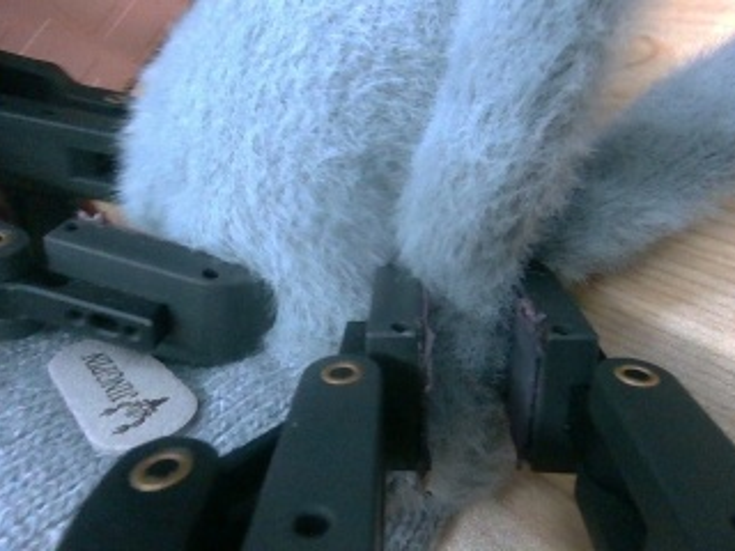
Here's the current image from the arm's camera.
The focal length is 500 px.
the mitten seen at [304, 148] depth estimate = 9 cm
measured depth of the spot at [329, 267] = 10 cm
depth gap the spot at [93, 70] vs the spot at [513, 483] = 13 cm
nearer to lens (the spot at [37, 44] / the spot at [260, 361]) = the spot at [260, 361]
